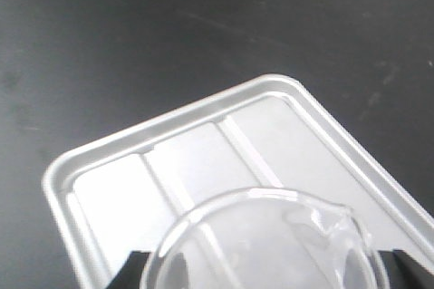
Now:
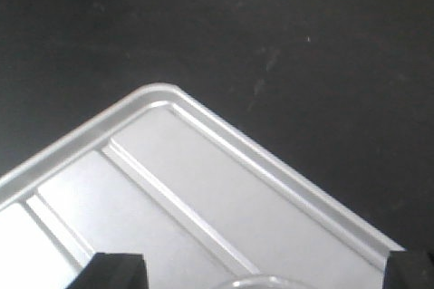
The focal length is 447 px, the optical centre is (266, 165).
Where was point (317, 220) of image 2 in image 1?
[415, 242]
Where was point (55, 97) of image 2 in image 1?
[181, 65]
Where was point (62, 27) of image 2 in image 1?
[196, 2]
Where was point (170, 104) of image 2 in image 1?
[287, 96]
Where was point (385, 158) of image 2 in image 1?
out of view
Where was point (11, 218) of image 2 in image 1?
[128, 166]
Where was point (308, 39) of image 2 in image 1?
[430, 64]
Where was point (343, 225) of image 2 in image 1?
out of view
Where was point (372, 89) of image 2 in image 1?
out of view
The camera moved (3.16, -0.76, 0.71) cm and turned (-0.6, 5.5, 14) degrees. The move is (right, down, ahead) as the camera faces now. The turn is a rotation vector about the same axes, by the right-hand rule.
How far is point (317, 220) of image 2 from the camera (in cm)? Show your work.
Same point in image 1: (415, 242)
Lens distortion: small
Corrected for the turn = (415, 242) rotated by (0.6, -5.5, -14) degrees = (382, 203)
Parallax in x = 382 - 317 = 65 px
Pixels from centre = 382 - 266 = 116 px
Depth = (focal length * move right - pixels from centre * move ahead) / parallax = (447 * 3.16 - 116 * 0.71) / 65 = (1412.52 - 82.36) / 65 = 1330.16 / 65 = 20.5 cm
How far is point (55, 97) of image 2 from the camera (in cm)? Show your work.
Same point in image 1: (181, 65)
Lens distortion: small
Corrected for the turn = (181, 65) rotated by (0.6, -5.5, -14) degrees = (113, 87)
Parallax in x = 113 - 55 = 58 px
Pixels from centre = 113 - 266 = -153 px
Depth = (focal length * move right - pixels from centre * move ahead) / parallax = (447 * 3.16 - (-153) * 0.71) / 58 = (1412.52 - (-108.63)) / 58 = 1521.15 / 58 = 26.2 cm
